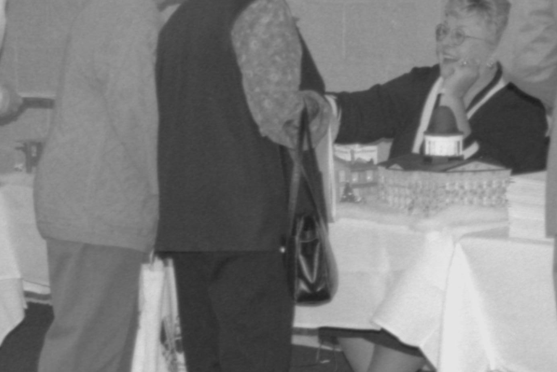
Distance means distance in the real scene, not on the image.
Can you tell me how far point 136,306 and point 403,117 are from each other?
935 mm

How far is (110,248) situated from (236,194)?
1.18 ft

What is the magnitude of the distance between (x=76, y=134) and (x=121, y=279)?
0.30 metres

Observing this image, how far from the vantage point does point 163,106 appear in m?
2.83

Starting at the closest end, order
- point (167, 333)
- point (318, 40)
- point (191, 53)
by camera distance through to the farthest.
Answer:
point (191, 53)
point (167, 333)
point (318, 40)

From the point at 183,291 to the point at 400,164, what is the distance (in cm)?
60

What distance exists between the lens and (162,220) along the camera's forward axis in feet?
9.32

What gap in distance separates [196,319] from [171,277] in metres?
0.36

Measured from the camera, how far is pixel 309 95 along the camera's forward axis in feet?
9.30

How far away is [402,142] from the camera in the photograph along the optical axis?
3.70m

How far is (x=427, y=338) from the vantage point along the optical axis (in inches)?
117

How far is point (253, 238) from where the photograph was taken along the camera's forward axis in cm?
276

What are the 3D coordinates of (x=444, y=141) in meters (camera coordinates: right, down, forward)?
(0.34, -0.09, 3.22)

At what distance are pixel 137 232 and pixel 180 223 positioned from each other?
0.21m

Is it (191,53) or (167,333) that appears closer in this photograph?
(191,53)

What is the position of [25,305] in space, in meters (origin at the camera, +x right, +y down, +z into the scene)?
(-0.63, 0.30, 3.91)

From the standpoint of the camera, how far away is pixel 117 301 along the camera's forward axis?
121 inches

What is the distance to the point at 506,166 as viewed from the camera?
11.4 feet

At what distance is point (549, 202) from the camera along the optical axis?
8.16ft

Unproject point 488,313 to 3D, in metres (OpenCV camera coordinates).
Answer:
(0.39, 0.23, 2.88)

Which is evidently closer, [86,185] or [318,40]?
[86,185]

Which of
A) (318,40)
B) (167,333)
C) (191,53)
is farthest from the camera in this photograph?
(318,40)

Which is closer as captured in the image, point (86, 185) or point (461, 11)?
point (86, 185)
